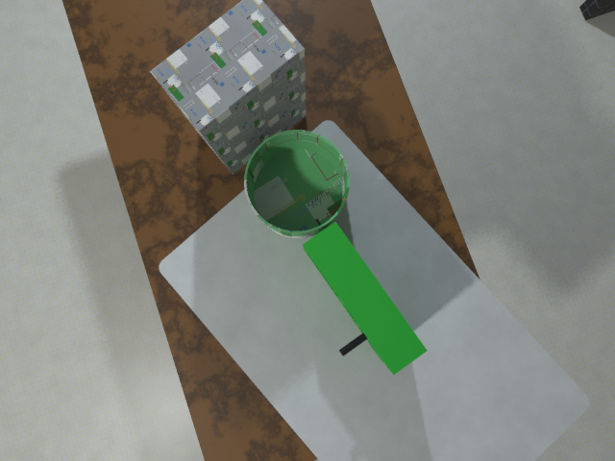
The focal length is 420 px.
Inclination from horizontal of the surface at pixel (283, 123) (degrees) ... 90°
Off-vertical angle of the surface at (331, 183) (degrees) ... 90°
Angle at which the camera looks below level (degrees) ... 84°
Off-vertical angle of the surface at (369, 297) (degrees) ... 90°
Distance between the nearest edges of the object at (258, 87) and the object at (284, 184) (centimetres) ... 1.6 cm
